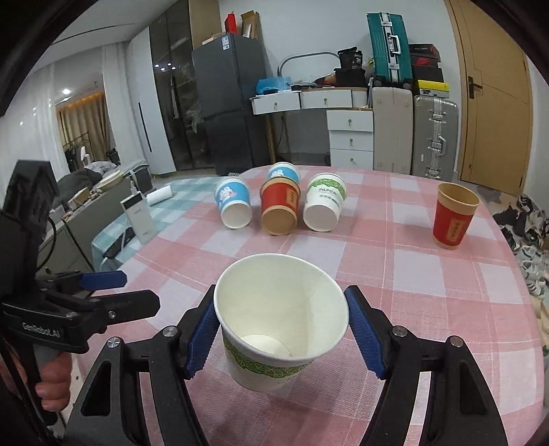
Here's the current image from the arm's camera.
toward the dark refrigerator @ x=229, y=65, the camera-relative depth direction for the red cup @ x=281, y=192: farther
Toward the red cup, the dark refrigerator must move in the image in this vertical direction: down.
